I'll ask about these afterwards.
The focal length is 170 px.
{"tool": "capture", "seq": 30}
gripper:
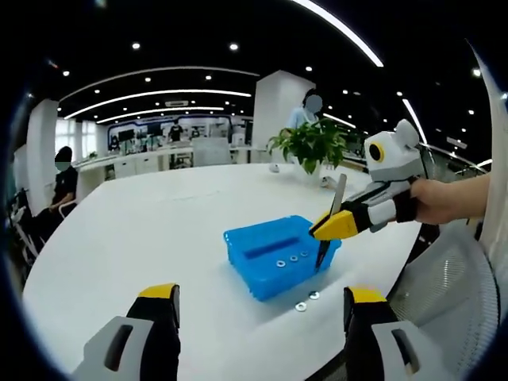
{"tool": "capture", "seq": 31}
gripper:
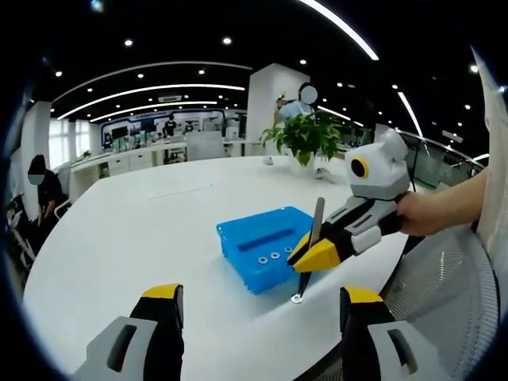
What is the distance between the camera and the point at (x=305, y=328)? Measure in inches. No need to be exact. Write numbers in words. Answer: Six inches.
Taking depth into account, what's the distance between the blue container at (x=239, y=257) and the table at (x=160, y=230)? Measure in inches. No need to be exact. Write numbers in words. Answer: Nine inches.
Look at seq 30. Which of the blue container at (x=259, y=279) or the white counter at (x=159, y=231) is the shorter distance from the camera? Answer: The blue container.
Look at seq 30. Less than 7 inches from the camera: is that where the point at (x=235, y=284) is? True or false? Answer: False.
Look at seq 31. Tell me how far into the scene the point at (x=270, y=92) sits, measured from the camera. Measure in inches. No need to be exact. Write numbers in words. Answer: One hundred one inches.
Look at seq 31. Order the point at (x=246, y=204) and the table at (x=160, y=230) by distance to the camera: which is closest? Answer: The table at (x=160, y=230).
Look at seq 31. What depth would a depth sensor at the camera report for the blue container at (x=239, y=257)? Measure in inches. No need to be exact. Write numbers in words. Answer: Eight inches.
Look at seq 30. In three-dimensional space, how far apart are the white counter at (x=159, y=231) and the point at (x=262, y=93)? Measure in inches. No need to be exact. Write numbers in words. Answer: One hundred forty-two inches.
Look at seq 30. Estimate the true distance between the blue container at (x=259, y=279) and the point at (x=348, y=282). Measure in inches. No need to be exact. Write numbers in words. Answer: Seven inches.
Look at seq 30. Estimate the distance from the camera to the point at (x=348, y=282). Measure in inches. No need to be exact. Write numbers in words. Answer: Nine inches.
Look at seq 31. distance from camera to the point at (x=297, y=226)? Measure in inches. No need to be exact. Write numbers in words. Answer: Thirteen inches.
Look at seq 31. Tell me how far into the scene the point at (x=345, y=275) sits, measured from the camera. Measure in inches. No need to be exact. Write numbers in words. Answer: Nine inches.
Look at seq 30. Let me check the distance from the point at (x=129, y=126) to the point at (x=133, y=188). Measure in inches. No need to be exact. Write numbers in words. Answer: Two hundred ten inches.
